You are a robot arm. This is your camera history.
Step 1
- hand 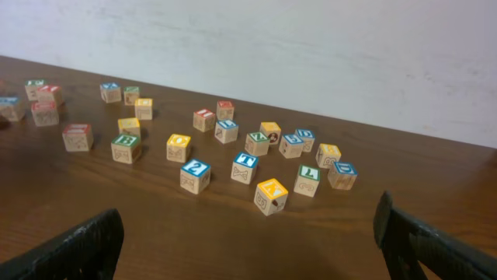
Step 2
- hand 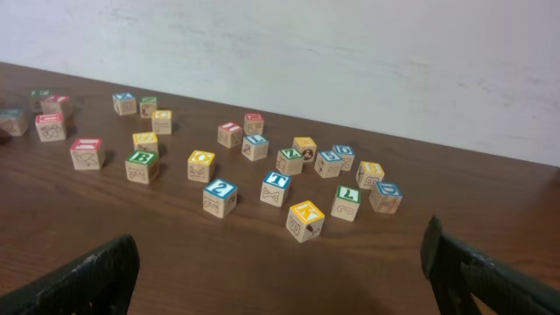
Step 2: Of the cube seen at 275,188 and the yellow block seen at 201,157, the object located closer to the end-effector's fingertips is the cube.
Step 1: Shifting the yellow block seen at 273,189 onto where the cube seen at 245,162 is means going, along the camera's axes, 3.5 cm left, 3.0 cm up and 4.1 cm forward.
